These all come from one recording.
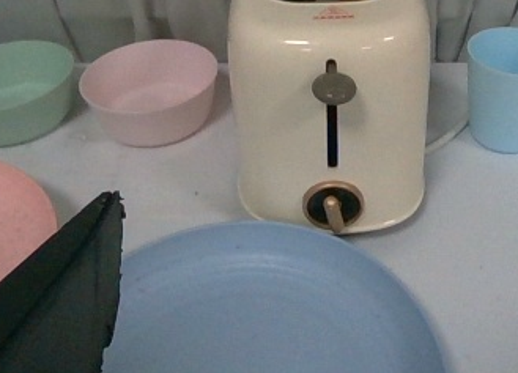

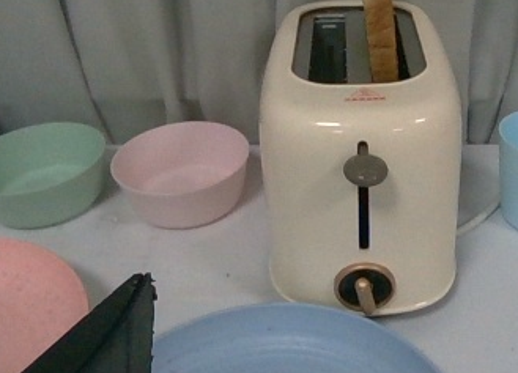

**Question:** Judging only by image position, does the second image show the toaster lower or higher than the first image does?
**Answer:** Lower.

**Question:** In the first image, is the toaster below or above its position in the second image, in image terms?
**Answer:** Above.

